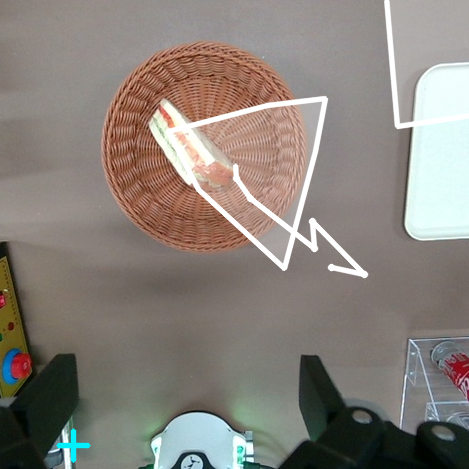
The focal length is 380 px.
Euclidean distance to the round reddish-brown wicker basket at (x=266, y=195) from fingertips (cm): 44.8
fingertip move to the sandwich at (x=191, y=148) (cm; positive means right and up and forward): (-2.2, +11.4, +34.3)
